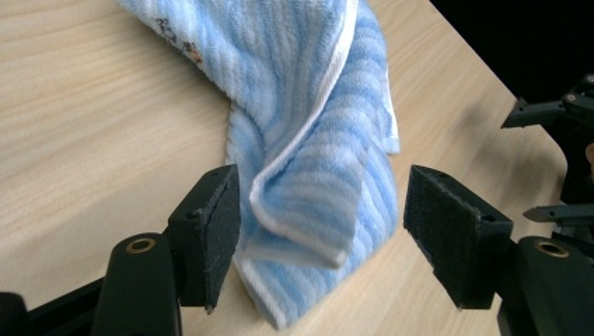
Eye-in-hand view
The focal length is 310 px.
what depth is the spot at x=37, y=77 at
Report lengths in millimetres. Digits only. 152
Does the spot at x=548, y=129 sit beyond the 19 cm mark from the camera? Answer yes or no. Yes
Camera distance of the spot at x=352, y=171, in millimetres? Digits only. 123
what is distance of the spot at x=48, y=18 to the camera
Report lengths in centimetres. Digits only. 16.6
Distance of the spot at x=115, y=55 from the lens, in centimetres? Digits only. 17.4
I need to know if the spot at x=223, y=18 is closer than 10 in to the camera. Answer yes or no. Yes
